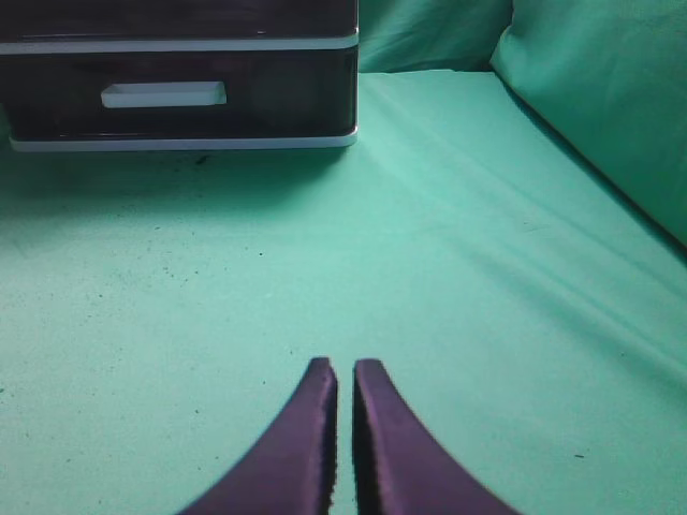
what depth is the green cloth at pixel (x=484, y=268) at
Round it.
The camera is 35 cm from the green cloth at pixel (x=484, y=268).
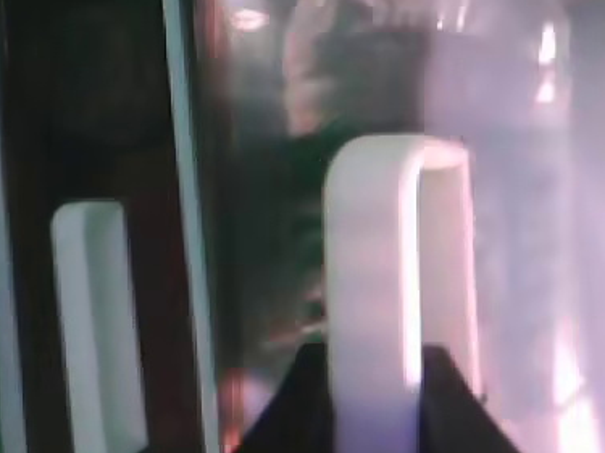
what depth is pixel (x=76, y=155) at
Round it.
The camera is 35 cm from pixel (x=76, y=155).
